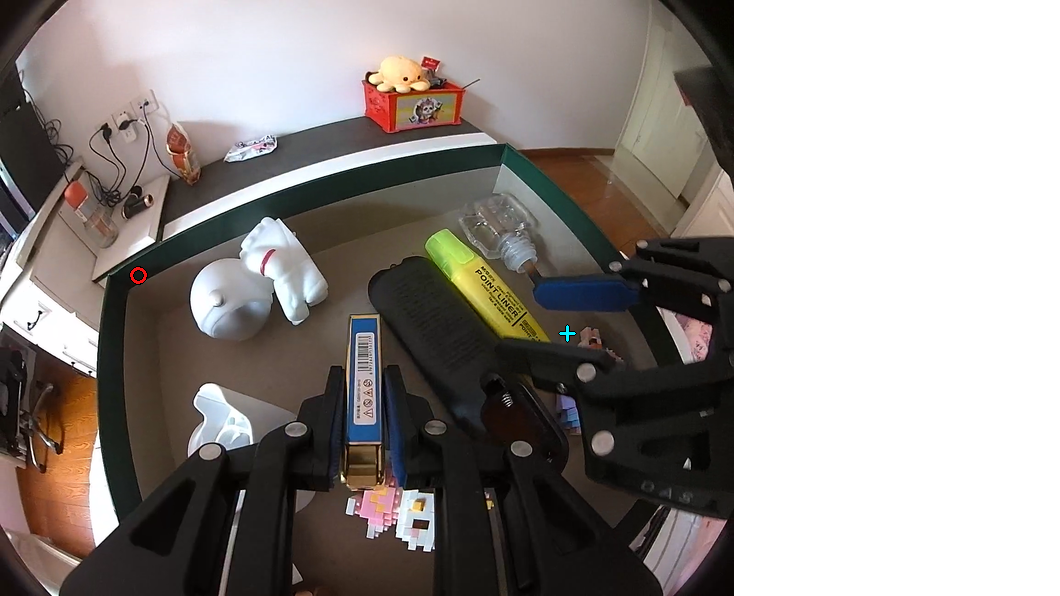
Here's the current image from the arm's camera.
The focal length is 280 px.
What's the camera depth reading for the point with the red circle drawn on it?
The camera is 12.9 cm from the point with the red circle drawn on it.

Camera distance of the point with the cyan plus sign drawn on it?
I'd estimate 14.3 cm.

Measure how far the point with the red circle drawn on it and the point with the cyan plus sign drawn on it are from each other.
Best guess: 26.5 cm.

